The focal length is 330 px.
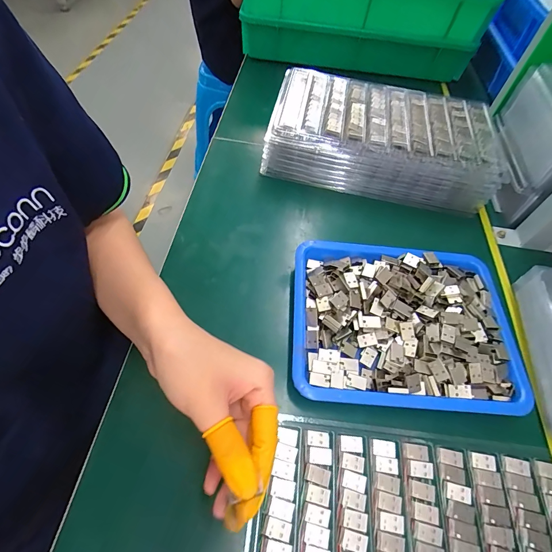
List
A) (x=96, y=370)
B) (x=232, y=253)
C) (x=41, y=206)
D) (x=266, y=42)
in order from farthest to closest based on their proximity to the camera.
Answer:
(x=266, y=42) → (x=232, y=253) → (x=96, y=370) → (x=41, y=206)

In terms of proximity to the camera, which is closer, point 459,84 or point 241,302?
point 241,302

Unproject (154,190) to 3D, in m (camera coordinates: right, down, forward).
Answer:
(-0.552, -0.392, 1.522)

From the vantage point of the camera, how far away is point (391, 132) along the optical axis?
0.43 metres

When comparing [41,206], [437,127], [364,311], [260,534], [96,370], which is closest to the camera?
[41,206]

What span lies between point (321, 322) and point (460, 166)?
0.26m

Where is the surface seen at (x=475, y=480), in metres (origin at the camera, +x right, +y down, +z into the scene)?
(0.163, 0.168, 0.273)

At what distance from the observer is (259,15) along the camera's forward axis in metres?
0.60

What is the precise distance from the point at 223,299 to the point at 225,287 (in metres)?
0.01

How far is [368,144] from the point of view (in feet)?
1.33

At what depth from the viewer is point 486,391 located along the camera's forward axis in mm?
307

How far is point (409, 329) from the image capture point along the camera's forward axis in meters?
0.32

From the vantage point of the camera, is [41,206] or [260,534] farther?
[260,534]

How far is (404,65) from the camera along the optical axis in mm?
679

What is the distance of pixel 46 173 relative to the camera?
206 mm

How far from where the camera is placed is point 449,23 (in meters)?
0.62

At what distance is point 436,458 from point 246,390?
0.599 feet

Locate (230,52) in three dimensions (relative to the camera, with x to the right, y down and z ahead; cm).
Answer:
(-13.8, -68.6, 102.1)

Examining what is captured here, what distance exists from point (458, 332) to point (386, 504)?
162 millimetres

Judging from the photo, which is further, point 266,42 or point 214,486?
point 266,42

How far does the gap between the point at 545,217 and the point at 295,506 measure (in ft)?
1.40

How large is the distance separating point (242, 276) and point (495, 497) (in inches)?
11.68

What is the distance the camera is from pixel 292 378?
29.1 centimetres
